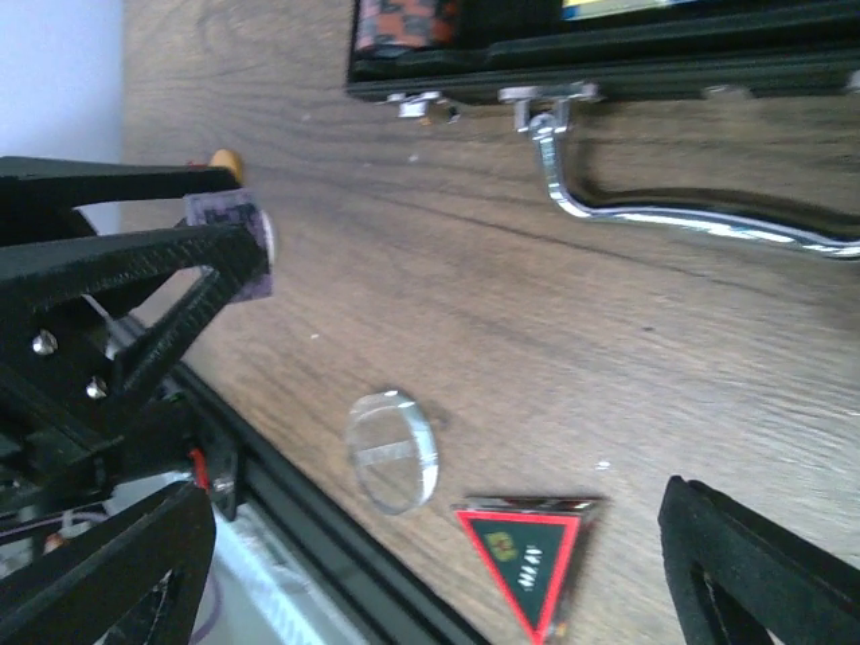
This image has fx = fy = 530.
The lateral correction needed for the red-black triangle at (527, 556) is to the right.
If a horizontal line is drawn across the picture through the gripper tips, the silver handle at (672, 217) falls above it.
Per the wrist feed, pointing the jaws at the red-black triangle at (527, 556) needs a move down.
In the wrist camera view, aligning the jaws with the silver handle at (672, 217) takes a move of 0.070 meters to the right and 0.034 meters up.
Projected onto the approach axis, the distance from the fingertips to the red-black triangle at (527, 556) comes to 0.073 meters.
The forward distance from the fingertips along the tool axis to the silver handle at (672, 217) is 0.083 meters.
